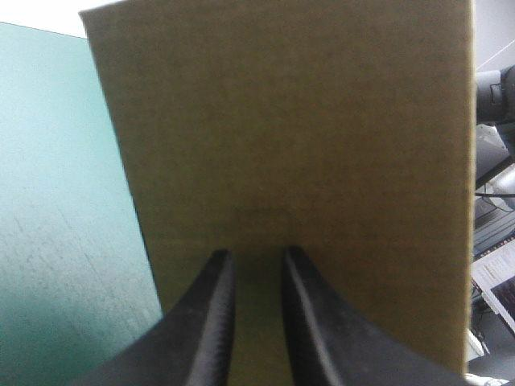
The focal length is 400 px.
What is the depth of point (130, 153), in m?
0.127
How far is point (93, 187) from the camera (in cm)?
47.0
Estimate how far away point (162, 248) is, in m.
0.134
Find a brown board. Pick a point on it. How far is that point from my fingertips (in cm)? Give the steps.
Where the fingertips would meet: at (259, 277), depth ≈ 12.0 cm
Brown board: at (282, 121), depth ≈ 11.2 cm
Ahead = object depth − fingertip depth = 11.2 − 12.0 = -0.8 cm
Right of the fingertips ≈ 0.6 cm
Down from the fingertips ≈ -4.6 cm
Distance = √(ahead² + right² + down²) = √((-0.8)² + 0.6² + (-4.6)²) = 4.7 cm
